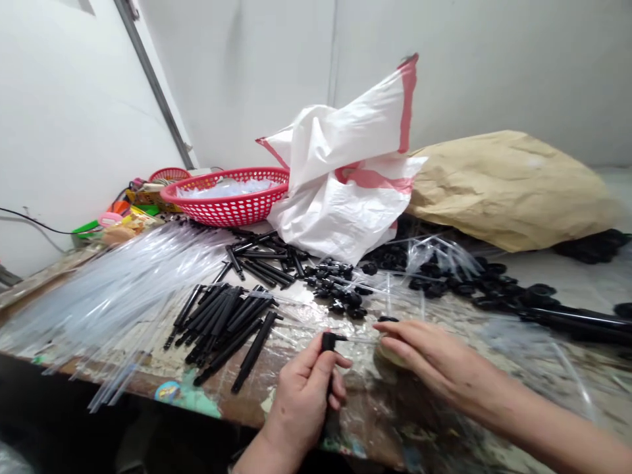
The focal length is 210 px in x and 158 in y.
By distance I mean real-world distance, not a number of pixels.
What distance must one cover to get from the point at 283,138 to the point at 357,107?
0.603 ft

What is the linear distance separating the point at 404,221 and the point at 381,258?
0.202 meters

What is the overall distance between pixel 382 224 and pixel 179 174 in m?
0.873

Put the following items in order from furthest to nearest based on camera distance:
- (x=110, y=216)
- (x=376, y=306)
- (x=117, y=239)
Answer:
(x=110, y=216)
(x=117, y=239)
(x=376, y=306)

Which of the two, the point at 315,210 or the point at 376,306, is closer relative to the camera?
the point at 376,306

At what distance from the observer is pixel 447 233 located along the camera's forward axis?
0.575 meters

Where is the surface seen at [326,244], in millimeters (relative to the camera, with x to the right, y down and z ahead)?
(19, 22, 483)

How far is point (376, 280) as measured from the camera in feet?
1.452

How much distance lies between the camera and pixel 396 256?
519 mm

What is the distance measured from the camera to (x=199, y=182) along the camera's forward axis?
73.7cm

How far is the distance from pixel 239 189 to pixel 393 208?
1.587ft

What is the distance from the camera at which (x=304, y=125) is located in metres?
0.523

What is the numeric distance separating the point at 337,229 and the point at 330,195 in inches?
3.98

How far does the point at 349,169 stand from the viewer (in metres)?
0.595

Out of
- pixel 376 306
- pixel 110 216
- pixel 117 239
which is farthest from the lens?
pixel 110 216

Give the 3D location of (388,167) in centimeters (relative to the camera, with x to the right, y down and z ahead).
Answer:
(16.7, -22.3, 57.6)

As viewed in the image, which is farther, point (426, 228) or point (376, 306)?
point (426, 228)

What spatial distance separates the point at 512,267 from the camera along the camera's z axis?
0.499 meters

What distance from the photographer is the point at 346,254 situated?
47.1cm

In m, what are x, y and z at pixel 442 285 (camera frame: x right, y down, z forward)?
(0.224, 0.119, 0.455)

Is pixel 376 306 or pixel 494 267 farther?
pixel 494 267

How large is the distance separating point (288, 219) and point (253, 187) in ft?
0.872

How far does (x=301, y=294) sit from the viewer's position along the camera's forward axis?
41.2 cm
